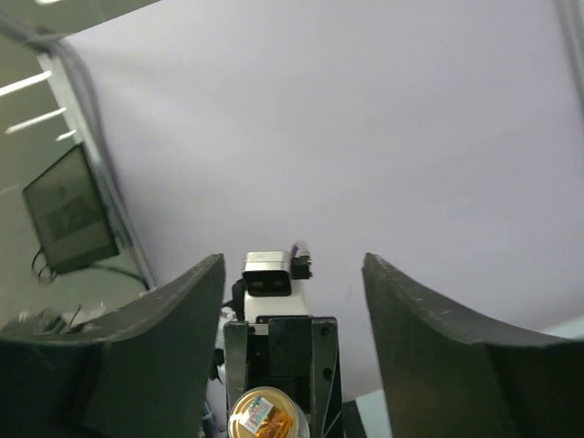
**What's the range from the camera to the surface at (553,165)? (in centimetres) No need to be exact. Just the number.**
80

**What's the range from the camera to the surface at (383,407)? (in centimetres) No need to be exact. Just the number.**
72

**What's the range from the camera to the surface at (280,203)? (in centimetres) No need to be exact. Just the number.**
78

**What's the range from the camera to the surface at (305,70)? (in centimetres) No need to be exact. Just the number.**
75

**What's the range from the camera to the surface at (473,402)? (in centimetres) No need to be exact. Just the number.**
6

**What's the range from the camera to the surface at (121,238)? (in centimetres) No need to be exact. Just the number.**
75

